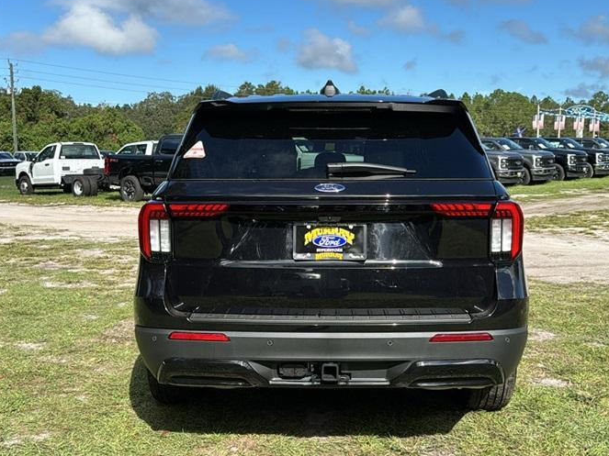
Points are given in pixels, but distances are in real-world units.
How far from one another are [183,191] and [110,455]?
1.34 m

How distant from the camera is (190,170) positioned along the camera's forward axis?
12.1 ft

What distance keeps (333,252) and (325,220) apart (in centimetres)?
15

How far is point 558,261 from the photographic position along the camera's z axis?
9590mm

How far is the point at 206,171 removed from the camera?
366 cm

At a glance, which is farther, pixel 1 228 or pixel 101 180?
pixel 101 180

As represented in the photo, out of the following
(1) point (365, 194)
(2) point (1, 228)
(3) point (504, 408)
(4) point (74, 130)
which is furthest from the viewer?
(4) point (74, 130)

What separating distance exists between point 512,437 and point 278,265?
1539mm

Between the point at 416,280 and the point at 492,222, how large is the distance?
452 mm

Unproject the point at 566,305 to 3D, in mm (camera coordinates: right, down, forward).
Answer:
(2420, 721, 6746)

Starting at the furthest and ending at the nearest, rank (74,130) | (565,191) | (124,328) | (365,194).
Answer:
(74,130)
(565,191)
(124,328)
(365,194)

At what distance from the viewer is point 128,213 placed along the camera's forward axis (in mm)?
17865

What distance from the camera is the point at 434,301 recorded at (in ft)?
11.1

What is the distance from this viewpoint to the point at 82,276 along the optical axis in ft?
28.5

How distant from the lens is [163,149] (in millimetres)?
20560

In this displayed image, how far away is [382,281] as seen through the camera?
11.1 ft

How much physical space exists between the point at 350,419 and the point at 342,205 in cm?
141

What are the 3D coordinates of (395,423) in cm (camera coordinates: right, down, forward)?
(50, 108, 406)

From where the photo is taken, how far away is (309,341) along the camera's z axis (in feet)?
10.9

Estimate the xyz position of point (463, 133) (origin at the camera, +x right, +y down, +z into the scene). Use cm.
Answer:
(82, -49, 378)

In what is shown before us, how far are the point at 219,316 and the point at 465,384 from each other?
47.4 inches

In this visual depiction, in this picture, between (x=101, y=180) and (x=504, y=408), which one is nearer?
(x=504, y=408)

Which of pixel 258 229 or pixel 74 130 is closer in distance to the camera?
pixel 258 229
